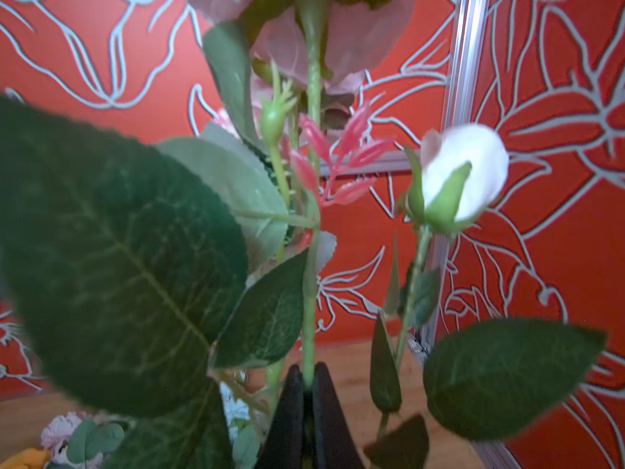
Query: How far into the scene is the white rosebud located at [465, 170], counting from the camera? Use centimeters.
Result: About 13.7 cm.
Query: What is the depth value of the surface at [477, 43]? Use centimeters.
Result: Around 42.5 cm.
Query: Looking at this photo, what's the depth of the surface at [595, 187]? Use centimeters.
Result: Maybe 29.9 cm.
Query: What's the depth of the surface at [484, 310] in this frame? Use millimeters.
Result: 480 mm or so.
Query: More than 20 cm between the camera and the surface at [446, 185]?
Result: no
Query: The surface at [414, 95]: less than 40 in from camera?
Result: yes
